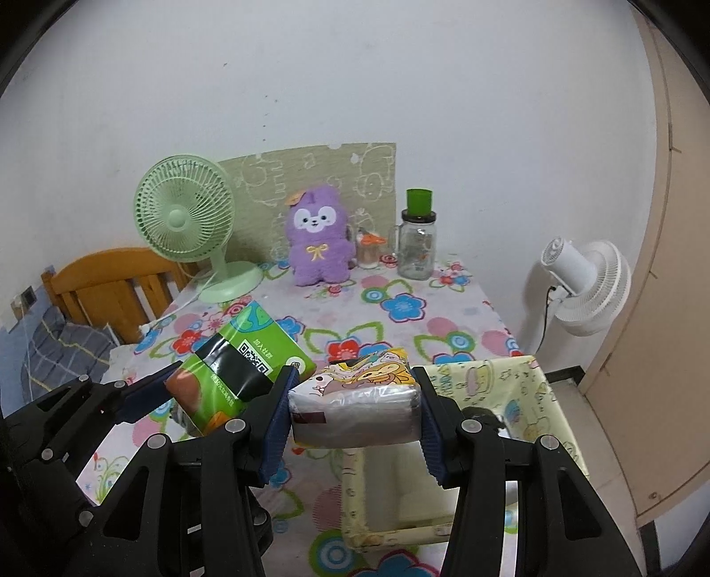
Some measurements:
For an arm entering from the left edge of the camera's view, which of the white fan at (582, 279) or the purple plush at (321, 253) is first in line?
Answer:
The purple plush.
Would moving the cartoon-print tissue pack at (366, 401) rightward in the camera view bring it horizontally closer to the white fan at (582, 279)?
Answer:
Yes.
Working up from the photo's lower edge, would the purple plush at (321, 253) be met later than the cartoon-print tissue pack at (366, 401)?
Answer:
Yes.
